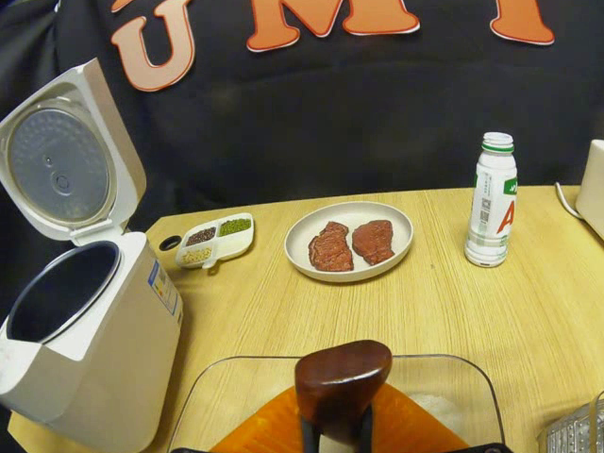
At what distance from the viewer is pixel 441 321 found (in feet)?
0.977

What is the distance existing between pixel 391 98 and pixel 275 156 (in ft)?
1.037

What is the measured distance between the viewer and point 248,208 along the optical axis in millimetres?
736

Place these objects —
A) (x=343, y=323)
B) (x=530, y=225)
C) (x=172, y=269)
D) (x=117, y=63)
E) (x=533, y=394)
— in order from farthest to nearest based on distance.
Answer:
(x=117, y=63), (x=172, y=269), (x=530, y=225), (x=343, y=323), (x=533, y=394)

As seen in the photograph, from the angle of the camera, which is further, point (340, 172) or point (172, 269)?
point (340, 172)

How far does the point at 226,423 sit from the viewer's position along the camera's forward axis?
0.772 ft

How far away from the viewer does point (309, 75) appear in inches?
22.89

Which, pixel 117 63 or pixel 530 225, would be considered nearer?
pixel 530 225

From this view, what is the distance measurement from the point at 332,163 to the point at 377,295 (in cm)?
42.8

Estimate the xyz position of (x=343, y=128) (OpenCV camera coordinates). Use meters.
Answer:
(0.088, -0.248, 0.640)

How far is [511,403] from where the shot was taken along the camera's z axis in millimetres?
178

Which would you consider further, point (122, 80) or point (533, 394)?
point (122, 80)

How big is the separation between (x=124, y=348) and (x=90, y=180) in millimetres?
229

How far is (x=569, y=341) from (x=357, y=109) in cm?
60.4

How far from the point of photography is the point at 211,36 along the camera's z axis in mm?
561

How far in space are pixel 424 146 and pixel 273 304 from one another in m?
0.491

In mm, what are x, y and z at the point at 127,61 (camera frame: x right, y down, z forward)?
(-514, -541, 639)

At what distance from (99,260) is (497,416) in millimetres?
470

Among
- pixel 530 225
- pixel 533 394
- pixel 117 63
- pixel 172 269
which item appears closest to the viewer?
pixel 533 394

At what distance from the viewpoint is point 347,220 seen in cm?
53.7

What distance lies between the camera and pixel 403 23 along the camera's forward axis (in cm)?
45.3

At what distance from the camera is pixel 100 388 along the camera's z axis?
0.588ft

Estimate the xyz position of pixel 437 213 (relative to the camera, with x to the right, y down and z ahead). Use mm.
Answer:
(244, -29, 511)
